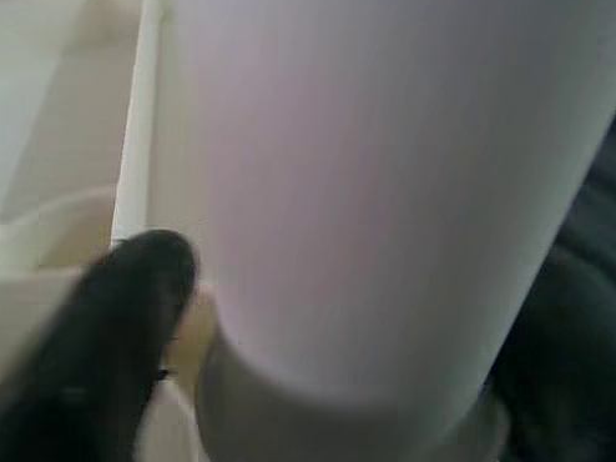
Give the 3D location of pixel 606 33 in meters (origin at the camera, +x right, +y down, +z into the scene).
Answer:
(0.026, -0.018, 0.045)

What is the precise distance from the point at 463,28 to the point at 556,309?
4.1 centimetres

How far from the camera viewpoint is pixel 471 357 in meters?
0.064

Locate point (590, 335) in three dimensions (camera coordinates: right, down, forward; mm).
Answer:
(34, 13, 64)

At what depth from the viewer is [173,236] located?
0.088 metres

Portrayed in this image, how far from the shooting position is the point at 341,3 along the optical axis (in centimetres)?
4.1

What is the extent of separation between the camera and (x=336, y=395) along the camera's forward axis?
0.064 m

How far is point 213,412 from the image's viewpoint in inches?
3.11

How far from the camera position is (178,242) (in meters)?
0.087

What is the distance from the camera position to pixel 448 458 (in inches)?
2.89

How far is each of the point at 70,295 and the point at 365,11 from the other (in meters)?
0.053

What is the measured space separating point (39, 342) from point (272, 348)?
0.094 ft

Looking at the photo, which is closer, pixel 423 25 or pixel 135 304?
pixel 423 25

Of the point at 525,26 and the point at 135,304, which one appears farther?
the point at 135,304

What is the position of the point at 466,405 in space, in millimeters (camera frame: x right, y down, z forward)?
(21, 23, 71)

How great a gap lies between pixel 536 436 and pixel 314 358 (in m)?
0.031

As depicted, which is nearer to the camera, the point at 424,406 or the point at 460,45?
the point at 460,45

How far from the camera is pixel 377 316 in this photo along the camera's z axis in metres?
0.057

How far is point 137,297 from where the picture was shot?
70 millimetres
